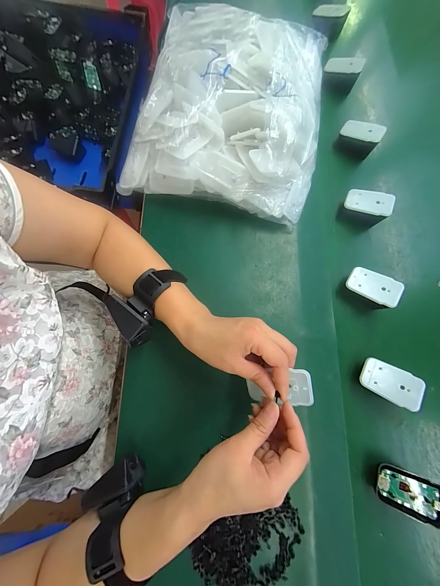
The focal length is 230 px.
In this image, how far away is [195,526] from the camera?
19.1 centimetres

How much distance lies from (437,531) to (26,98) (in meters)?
1.076

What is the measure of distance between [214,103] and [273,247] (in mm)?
215

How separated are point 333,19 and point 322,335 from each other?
625mm

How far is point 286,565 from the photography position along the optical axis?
25.8 cm

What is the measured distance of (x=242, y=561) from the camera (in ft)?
0.837

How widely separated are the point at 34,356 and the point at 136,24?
34.23 inches

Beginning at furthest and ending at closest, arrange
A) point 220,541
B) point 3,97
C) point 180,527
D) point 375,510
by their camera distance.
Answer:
point 3,97, point 375,510, point 220,541, point 180,527

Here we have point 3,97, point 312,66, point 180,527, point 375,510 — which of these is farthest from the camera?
point 3,97

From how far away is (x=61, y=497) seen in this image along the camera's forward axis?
36.2 cm

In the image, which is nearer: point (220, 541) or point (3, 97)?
point (220, 541)

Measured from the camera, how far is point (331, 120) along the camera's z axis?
439 millimetres

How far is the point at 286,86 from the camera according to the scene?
0.962 feet

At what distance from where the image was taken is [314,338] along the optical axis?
322 millimetres

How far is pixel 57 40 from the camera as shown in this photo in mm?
578

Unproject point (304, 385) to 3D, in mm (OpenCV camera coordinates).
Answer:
(88, 96, 236)

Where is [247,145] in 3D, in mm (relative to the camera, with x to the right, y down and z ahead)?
(38, -210, 321)

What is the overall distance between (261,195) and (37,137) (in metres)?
0.585

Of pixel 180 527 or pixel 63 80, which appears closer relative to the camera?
pixel 180 527

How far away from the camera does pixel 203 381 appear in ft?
1.034

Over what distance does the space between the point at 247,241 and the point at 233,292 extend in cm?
8.4

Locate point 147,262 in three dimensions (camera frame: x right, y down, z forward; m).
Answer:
(-0.093, -0.040, 0.291)

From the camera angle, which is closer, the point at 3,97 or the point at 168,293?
the point at 168,293
